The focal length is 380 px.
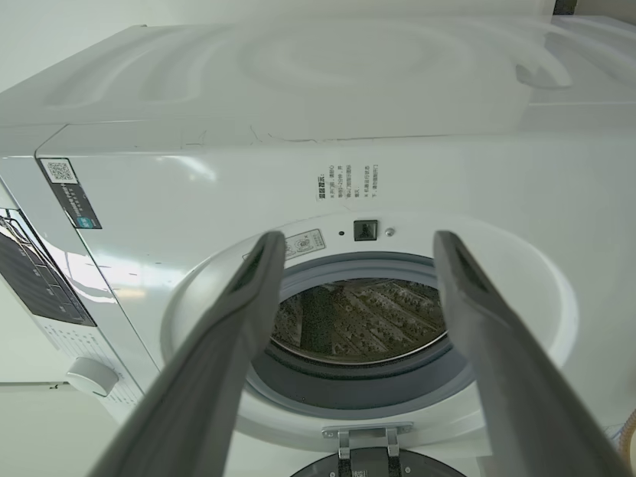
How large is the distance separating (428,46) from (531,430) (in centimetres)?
52.9

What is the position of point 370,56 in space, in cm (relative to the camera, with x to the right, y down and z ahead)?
(6.4, -22.6, 45.5)

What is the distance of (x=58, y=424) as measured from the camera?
56.27 inches

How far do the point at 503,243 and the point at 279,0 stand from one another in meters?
0.65

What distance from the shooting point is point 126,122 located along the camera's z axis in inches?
12.42

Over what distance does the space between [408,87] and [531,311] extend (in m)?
0.29

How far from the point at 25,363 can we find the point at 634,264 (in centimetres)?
179.6

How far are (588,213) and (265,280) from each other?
0.33 meters

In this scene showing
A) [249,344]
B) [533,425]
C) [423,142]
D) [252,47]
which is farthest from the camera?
[252,47]

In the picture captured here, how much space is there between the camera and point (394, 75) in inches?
15.25

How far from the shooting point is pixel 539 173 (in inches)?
11.12

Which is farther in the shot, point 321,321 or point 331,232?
point 321,321

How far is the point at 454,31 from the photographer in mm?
568

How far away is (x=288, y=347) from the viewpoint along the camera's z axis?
0.62 m

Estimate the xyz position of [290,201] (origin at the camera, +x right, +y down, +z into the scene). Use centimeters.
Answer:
(-2.2, -3.0, 30.5)

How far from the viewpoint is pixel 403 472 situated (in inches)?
22.19

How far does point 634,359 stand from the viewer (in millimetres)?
455

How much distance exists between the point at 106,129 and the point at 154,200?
0.07 m

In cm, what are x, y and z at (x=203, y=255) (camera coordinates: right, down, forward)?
(-10.0, 1.4, 34.6)

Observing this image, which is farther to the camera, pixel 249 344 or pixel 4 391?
pixel 4 391

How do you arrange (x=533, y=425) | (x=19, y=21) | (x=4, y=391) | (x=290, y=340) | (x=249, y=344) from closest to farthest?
(x=533, y=425) → (x=249, y=344) → (x=290, y=340) → (x=19, y=21) → (x=4, y=391)

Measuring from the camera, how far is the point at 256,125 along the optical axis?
299mm

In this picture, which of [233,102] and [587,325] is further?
[587,325]
